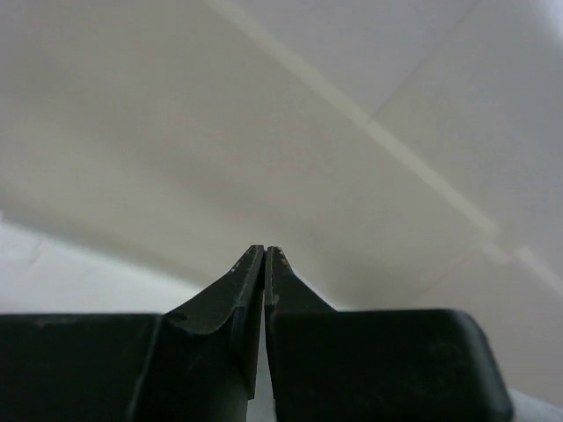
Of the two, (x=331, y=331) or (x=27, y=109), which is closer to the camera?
(x=331, y=331)

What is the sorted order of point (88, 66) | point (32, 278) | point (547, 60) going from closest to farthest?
point (88, 66) → point (32, 278) → point (547, 60)

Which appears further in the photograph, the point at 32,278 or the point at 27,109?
the point at 32,278

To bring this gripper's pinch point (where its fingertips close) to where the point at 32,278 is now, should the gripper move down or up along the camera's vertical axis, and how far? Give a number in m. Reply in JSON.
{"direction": "down", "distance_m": 0.095}

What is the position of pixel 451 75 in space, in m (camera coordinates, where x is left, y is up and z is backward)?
(-0.336, 0.268, -0.646)

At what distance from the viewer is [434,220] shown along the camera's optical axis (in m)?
0.856

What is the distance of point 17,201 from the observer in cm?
66.2

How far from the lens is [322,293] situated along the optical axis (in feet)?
3.162

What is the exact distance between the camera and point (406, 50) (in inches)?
23.95

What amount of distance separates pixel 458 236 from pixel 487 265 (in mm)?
118

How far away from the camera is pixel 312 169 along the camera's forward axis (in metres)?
0.715

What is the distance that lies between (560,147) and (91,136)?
3.258 feet

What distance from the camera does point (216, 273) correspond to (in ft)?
2.800

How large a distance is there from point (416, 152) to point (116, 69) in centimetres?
59.8

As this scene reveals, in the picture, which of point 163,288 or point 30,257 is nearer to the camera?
point 30,257

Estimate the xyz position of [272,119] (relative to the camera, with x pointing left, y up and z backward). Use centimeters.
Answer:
(0.5, 18.0, -63.7)

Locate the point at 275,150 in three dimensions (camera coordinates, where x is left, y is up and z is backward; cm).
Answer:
(-0.2, 12.8, -67.6)

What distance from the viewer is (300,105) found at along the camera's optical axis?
632 mm

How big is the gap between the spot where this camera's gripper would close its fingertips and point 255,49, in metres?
0.508

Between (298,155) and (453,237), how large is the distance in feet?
1.670

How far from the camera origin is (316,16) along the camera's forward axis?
55.3cm

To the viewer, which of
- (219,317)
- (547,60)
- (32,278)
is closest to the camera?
(219,317)

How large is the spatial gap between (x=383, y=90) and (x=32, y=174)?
0.676 m

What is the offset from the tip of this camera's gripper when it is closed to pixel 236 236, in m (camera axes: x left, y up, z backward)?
(0.084, -0.032, -0.642)

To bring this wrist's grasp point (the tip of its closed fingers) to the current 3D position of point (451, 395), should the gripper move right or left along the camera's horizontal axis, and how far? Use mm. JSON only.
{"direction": "right", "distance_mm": 20}

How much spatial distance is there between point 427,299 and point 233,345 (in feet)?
3.537

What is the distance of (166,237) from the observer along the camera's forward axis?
76.4 cm
